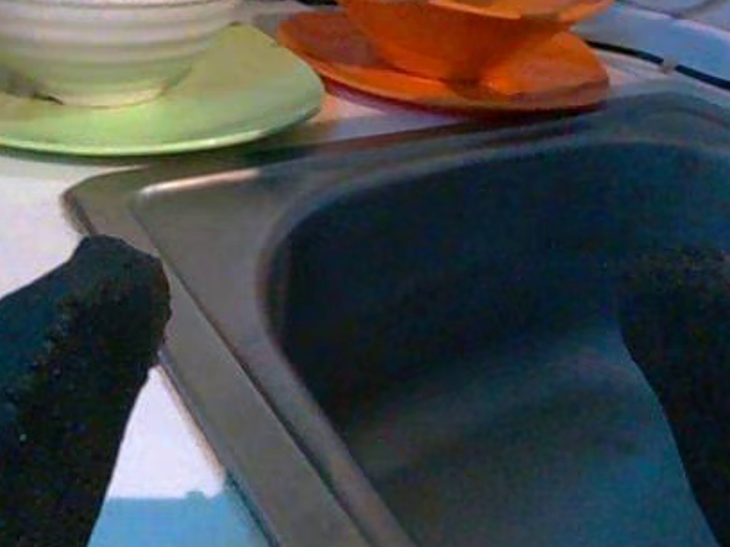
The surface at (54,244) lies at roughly 10 in from the camera.
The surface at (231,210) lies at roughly 12 in from the camera.
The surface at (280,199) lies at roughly 12 in from the camera.
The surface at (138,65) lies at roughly 13 in from the camera.
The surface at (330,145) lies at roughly 14 in from the camera.
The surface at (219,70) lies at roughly 16 in from the camera.
